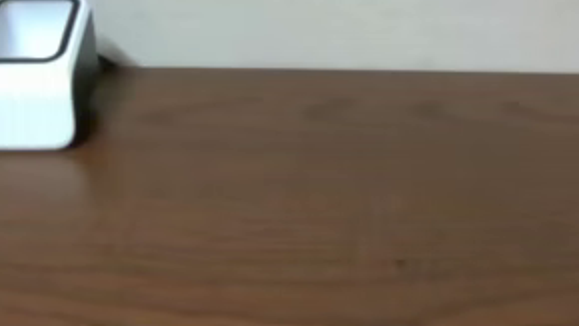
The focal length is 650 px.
Give me the range from the camera to the surface at column 90, row 281. Report lengths in millimeters. Digits only. Answer: 358
Between the surface at column 264, row 213 and the surface at column 430, row 55, what's closest to the camera? Answer: surface at column 264, row 213
Could you estimate how far the surface at column 422, row 211 is from the camera (millimeters)? Digits only. Answer: 418
Looking at this photo, what's the depth of the surface at column 380, row 277 (millimeters)? Digits only. Answer: 363
The surface at column 304, row 269 — depth (millimeters)? Digits only. Answer: 369
Report the depth value at the surface at column 120, row 245. Report lengths in millimeters. Digits only. Answer: 386
